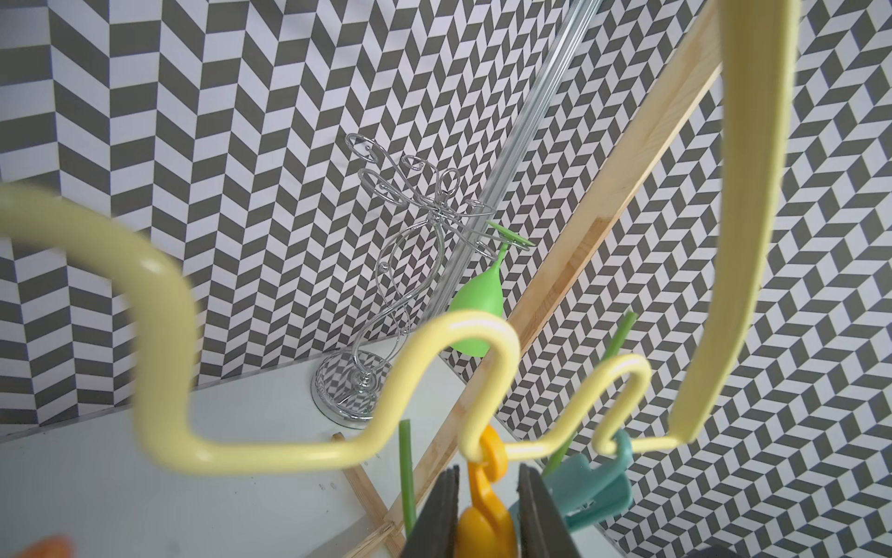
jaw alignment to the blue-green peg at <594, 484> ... 4.1 centimeters right / 1.3 centimeters down.
